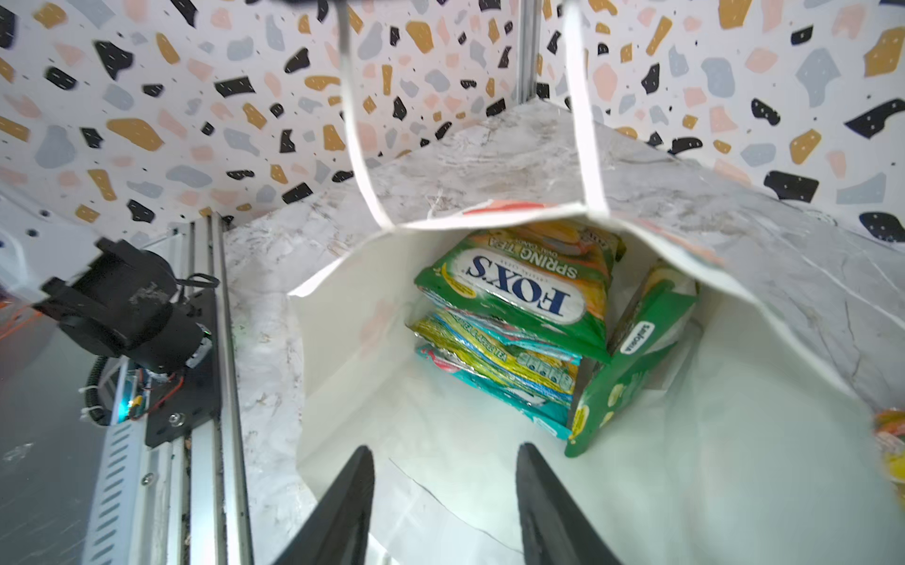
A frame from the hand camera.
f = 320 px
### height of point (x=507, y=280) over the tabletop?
11.8 centimeters

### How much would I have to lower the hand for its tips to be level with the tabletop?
20.1 centimeters

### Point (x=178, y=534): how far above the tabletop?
0.0 centimeters

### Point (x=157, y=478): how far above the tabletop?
0.0 centimeters

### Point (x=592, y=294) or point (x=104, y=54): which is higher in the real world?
Point (x=104, y=54)

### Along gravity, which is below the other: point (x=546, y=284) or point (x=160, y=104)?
Point (x=546, y=284)

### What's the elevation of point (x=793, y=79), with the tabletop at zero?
11.5 centimeters

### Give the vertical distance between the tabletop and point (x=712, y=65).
11.2 centimeters

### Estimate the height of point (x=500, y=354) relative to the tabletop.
7.7 centimeters

